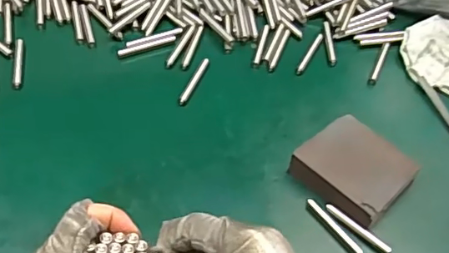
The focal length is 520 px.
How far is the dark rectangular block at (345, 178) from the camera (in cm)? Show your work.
Edge pixels: (309, 139), (396, 201)
True size: about 8.7 cm
Size in pixels = sqrt((396 - 309)^2 + (201 - 139)^2) = 107 px
Depth = focal length * true size / size in pixels = 520 * 8.7 / 107 = 42.3 cm
